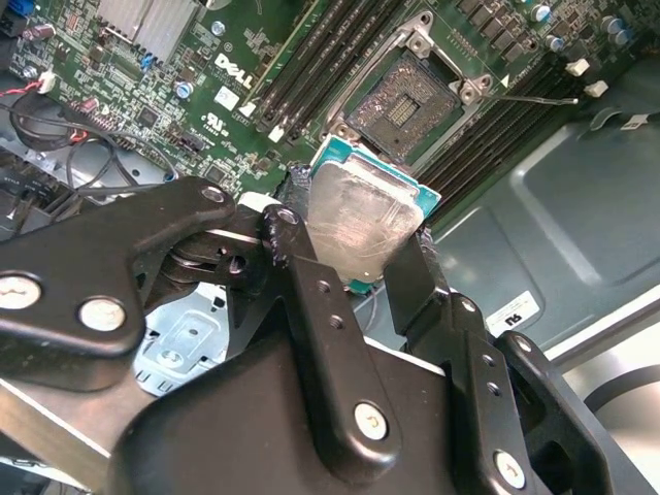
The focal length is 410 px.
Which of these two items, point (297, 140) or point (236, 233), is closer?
point (236, 233)

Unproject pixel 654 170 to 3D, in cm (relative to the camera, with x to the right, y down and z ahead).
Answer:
(16.9, -3.9, 20.9)

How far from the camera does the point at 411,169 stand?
0.967 feet

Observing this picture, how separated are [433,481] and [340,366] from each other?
0.078 ft

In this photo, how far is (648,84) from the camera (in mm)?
237

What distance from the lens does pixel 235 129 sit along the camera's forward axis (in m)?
0.282

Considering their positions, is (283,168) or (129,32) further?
(283,168)

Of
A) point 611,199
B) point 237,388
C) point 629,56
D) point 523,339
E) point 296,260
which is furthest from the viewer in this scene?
point 629,56

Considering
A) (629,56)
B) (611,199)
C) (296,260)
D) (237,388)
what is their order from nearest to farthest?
(237,388) < (296,260) < (611,199) < (629,56)

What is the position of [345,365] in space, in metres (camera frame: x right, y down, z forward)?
(0.003, 0.020, 0.070)

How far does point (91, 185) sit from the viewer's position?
296 millimetres

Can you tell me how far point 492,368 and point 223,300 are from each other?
20.5cm

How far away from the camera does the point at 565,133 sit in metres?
0.276

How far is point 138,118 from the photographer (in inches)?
10.95

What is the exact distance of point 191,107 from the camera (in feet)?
0.899

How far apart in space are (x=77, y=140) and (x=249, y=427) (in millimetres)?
287

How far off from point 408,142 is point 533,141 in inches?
3.44

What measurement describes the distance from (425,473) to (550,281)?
186mm

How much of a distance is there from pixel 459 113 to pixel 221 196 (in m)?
0.216

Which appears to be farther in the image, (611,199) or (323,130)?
(323,130)

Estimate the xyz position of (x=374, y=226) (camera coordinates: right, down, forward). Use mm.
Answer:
(16, -7, 141)

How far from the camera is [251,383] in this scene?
0.066 metres

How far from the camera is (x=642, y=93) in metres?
0.237
